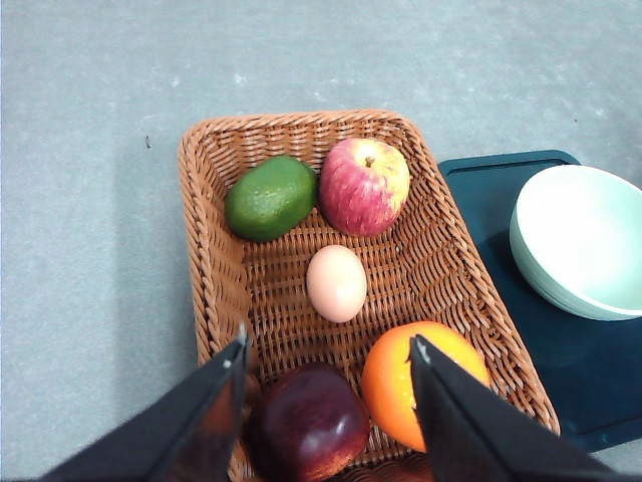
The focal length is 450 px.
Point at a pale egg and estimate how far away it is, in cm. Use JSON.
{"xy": [337, 283], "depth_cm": 31.7}
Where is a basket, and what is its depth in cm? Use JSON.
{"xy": [426, 273], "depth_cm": 35.5}
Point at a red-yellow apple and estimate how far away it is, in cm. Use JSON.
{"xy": [364, 186], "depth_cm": 33.1}
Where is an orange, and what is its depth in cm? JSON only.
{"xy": [386, 382], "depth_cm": 26.9}
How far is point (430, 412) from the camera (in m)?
0.11
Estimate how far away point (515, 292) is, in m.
0.39
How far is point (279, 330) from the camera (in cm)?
33.3
